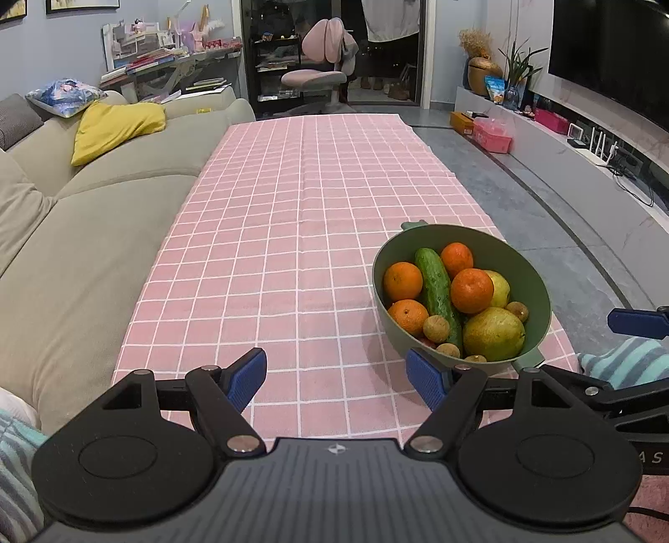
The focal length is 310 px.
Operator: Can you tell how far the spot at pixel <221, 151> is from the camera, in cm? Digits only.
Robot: 79.3
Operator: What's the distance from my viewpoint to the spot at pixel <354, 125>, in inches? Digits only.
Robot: 35.7
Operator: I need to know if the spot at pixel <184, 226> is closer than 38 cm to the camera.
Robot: nope
